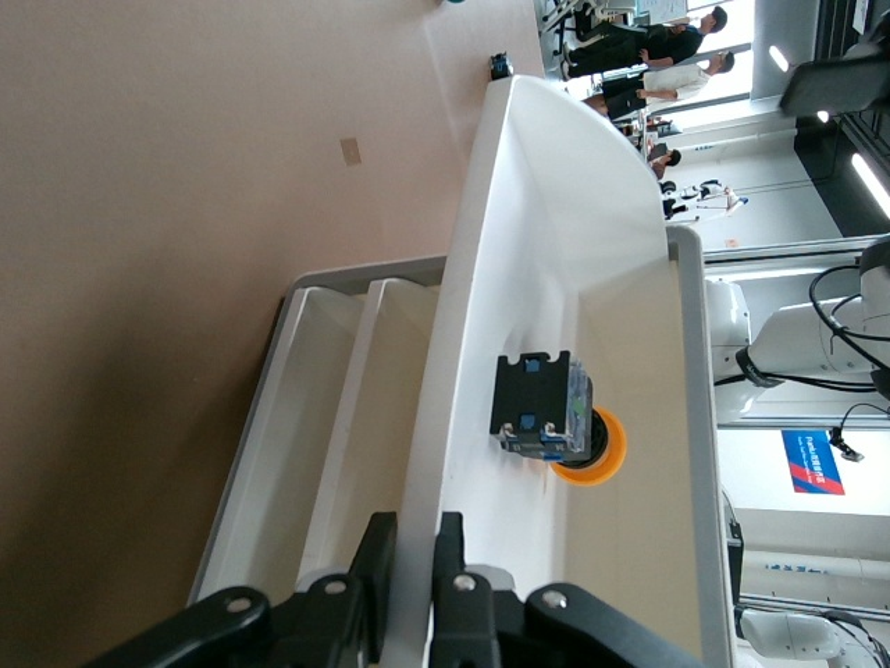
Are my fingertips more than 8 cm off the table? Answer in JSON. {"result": true}
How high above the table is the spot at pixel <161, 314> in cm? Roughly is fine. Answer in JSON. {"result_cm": 0}
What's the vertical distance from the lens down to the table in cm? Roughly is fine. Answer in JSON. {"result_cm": 27}
